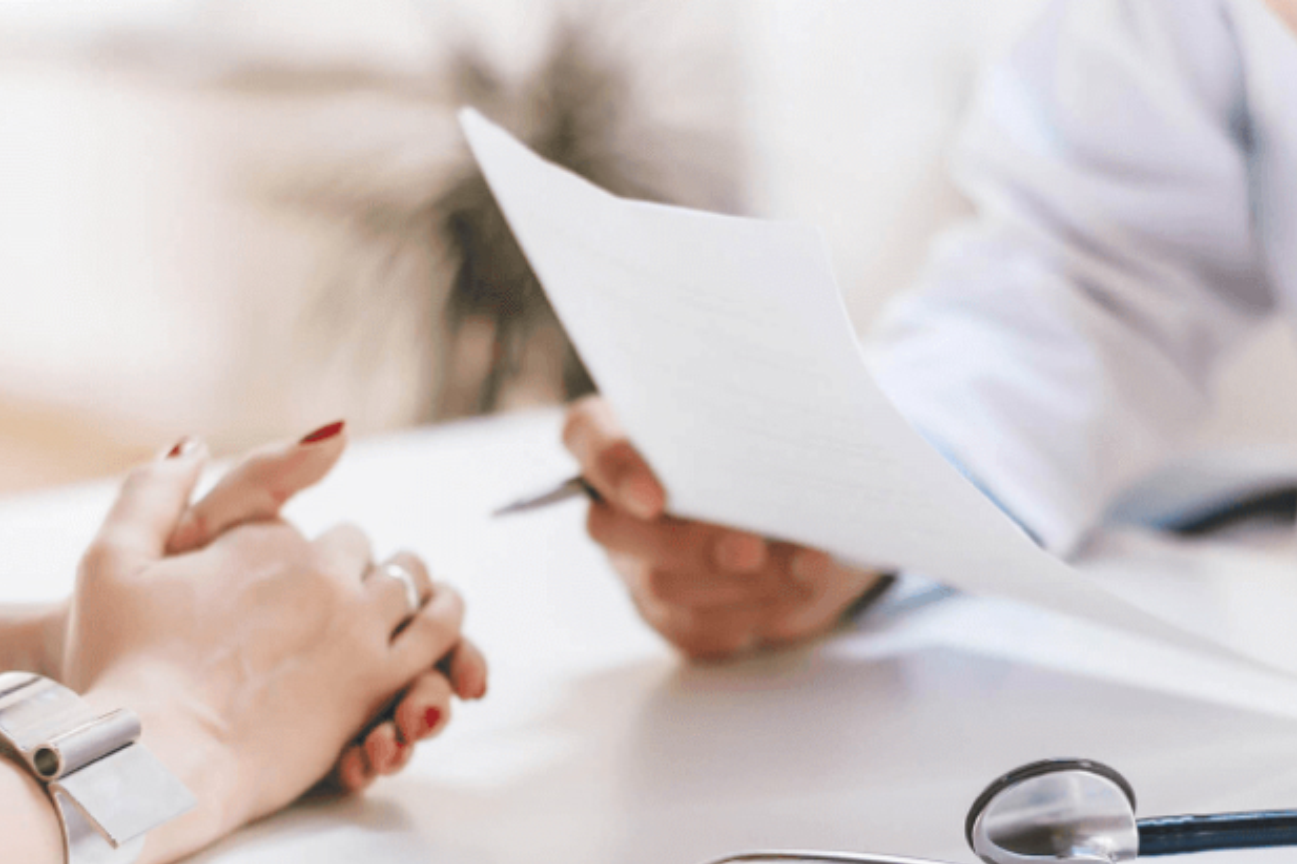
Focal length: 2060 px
What's the biggest dimension of the white sheet of paper? Report lengths in m. Round it.
0.29 metres.
Range to the white sheet of paper? Report lengths in m. Round it.
0.61 metres.
The stethoscope chest piece is how far from the camera? Report lengths in m. Round it.
0.54 metres.
